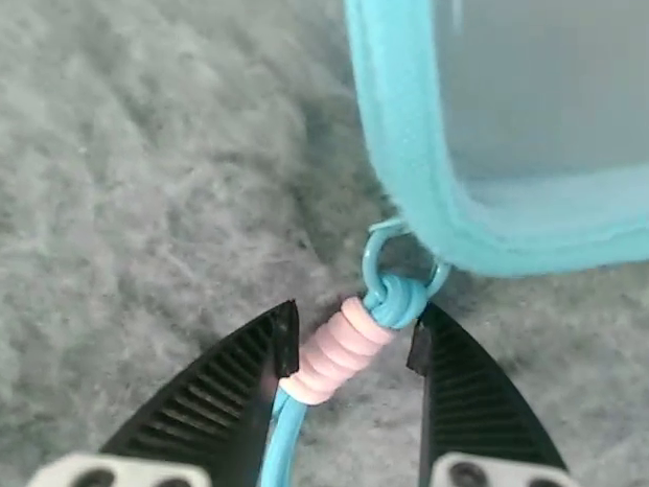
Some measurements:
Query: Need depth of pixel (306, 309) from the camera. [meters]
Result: ~0.13 m
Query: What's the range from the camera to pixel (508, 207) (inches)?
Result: ~5 in
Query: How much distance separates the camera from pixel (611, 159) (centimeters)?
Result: ~11 cm
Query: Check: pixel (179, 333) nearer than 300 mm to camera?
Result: Yes
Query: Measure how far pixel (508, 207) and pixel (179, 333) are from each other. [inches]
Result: ~4 in
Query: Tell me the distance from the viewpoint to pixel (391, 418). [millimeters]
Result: ~142 mm
